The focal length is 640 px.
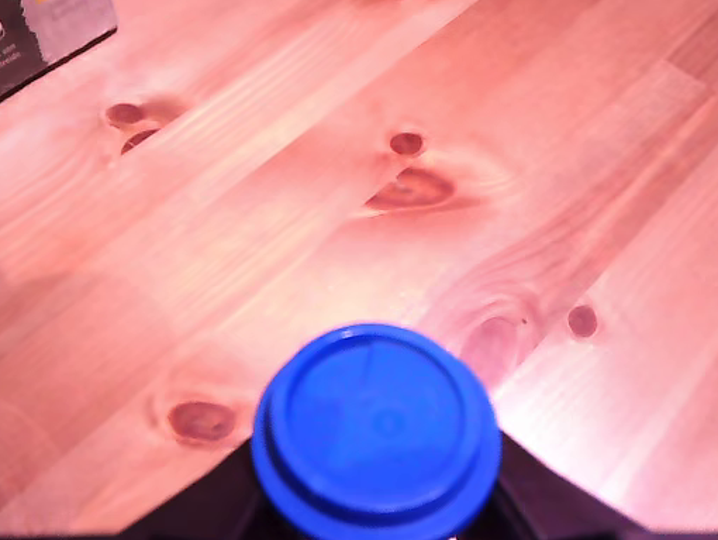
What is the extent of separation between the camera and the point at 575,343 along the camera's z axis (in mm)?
249

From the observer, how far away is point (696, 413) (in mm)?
239

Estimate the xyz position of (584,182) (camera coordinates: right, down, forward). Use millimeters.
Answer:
(100, -39, 288)

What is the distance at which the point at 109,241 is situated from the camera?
0.854ft

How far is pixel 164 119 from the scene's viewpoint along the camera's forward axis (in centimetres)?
29.3

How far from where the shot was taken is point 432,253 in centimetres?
26.6

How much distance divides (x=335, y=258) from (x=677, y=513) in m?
0.152

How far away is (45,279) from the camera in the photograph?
251 mm

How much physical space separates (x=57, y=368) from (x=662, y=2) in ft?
1.143

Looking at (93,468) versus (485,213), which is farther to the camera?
(485,213)

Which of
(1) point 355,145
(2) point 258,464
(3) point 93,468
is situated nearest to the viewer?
(2) point 258,464

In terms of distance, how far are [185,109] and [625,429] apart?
0.753 feet

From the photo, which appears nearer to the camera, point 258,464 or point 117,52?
point 258,464

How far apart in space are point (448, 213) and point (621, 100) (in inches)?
4.39

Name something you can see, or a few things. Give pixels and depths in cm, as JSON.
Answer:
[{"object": "blue capsule", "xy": [376, 436], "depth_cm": 8.3}]

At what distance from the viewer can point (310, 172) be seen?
0.927 feet

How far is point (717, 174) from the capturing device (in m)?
0.293

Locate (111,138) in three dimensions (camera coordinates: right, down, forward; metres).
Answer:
(-0.111, -0.059, 0.286)
